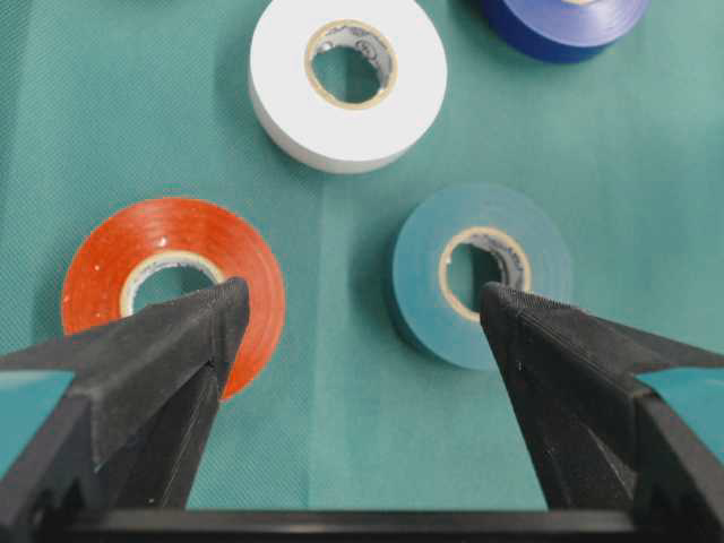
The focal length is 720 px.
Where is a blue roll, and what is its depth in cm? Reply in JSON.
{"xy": [491, 217], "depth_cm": 27.7}
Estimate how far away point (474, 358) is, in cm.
26.7
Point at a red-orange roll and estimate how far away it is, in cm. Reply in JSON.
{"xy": [152, 236], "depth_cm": 25.0}
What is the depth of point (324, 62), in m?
0.29
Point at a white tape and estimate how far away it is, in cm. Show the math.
Location: (330, 135)
Edges: (249, 86), (446, 86)
Span in pixels = 446 − 249 = 197 px
Actual span ≈ 7.6 cm
Distance = focal length × actual span / span in pixels = 720 × 7.6 / 197 = 27.8 cm
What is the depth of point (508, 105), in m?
0.31
